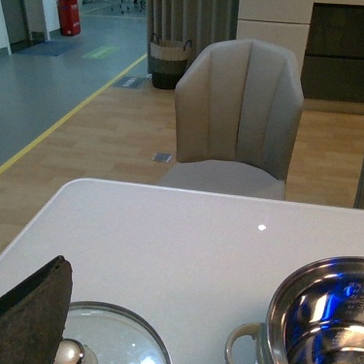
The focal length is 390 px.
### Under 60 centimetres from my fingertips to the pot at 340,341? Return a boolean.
True

